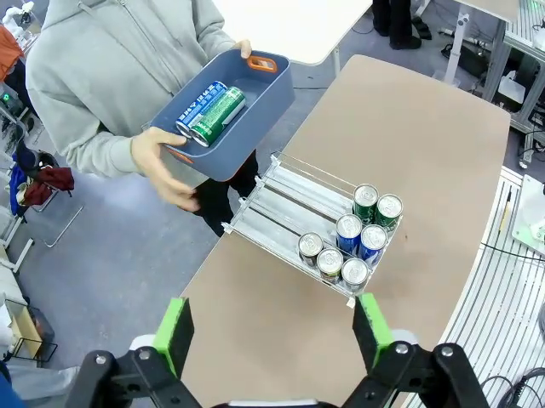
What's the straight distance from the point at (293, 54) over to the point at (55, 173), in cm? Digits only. 193.8
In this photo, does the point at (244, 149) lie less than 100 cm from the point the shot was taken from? yes
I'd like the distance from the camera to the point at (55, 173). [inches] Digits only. 74.5
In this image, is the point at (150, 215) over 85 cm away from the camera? yes
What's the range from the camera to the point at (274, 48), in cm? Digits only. 108.9
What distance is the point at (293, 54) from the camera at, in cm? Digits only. 104.6
